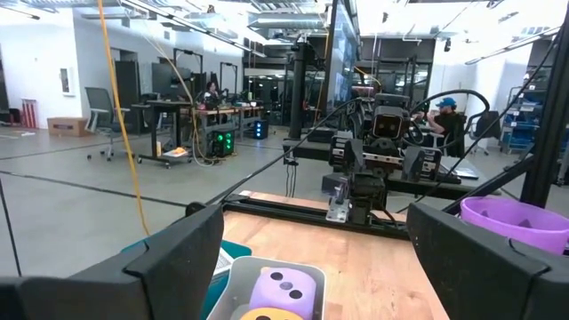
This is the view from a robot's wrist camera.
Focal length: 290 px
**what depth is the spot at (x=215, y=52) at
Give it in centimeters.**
Around 579.4 cm.

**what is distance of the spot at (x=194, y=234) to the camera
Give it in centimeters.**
The camera is 8.2 cm from the spot at (x=194, y=234).

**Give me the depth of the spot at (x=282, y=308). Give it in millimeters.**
Approximately 339 mm.

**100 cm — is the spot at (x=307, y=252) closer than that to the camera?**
yep

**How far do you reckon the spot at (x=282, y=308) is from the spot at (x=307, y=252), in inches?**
Estimated: 11.4 in.

